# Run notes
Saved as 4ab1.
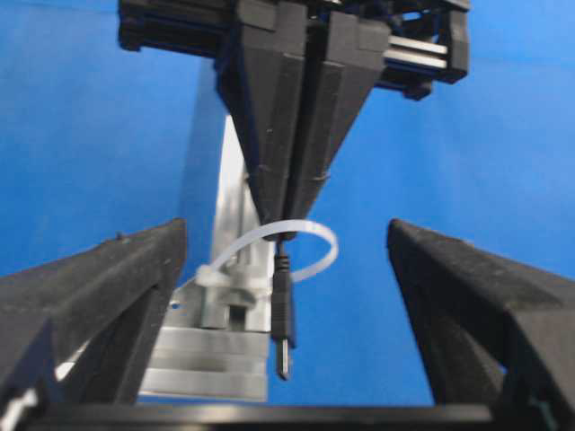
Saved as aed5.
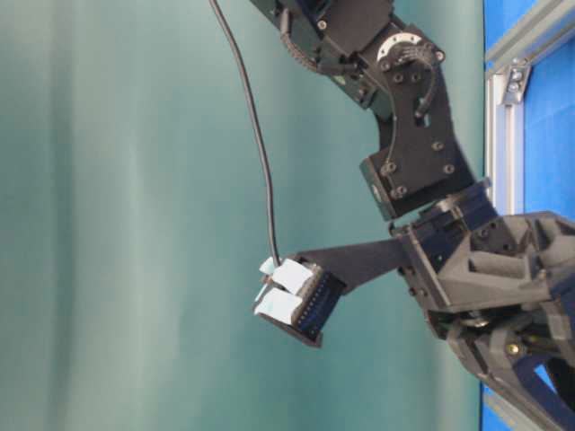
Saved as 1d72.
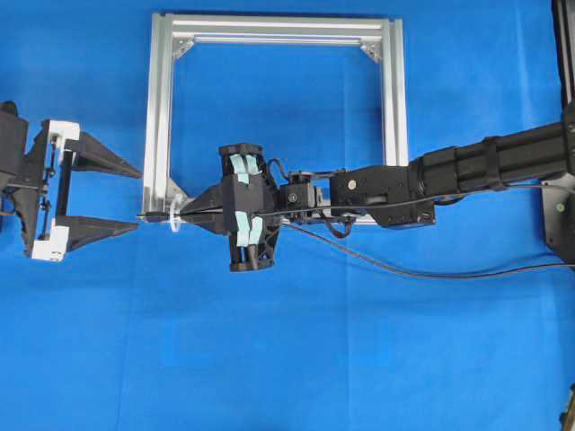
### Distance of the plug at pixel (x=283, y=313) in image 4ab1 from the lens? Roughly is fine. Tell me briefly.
Maybe 0.21 meters.

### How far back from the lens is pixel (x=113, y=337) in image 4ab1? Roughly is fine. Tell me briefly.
0.12 meters.

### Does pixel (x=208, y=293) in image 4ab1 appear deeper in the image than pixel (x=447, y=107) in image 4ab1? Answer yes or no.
no

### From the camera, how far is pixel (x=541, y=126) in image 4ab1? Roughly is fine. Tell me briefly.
0.39 meters.

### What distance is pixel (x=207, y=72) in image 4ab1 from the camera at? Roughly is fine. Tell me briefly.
Around 0.38 meters.

